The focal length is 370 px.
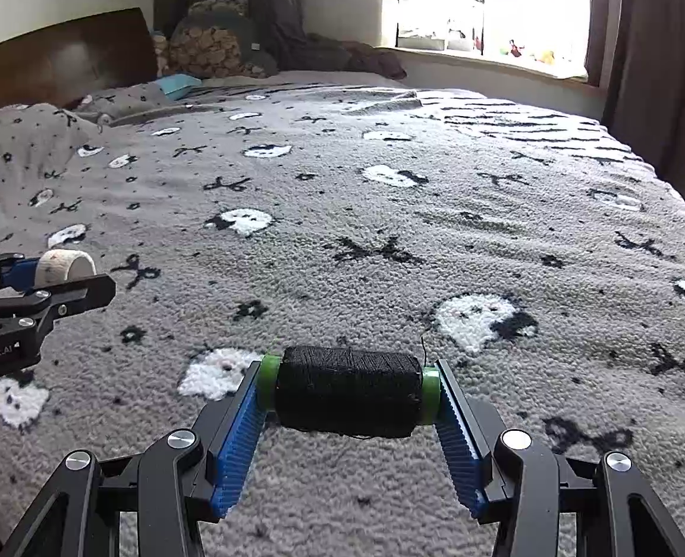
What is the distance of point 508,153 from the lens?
2.021ft

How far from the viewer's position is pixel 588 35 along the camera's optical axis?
3.489 ft

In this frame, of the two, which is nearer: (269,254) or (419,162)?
(269,254)

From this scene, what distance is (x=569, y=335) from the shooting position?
28.6cm

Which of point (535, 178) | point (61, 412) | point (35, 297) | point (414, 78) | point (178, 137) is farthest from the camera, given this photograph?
point (414, 78)

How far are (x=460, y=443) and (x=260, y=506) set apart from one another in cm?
17.1

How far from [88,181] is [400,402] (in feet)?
2.70

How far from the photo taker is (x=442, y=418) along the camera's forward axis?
0.310ft

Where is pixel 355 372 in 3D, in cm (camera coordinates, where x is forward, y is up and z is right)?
(10.1, -2.6, 0.4)

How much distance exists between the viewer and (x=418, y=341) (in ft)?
0.97

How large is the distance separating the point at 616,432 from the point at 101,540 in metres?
0.31

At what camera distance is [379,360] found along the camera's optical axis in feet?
0.35

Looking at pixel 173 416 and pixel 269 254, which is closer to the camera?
pixel 173 416

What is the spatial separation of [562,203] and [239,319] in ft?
1.55

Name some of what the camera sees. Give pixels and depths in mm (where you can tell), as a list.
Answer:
- wooden headboard (48, 62)
- bandage roll (64, 265): 154 mm
- green end flange (267, 374): 107 mm

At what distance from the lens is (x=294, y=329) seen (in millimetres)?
311

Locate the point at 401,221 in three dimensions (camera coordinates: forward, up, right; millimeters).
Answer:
(438, 70, 72)

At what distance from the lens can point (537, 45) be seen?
163.8 cm
